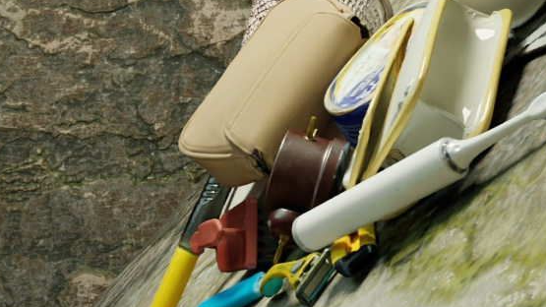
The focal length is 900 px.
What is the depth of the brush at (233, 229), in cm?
86.0
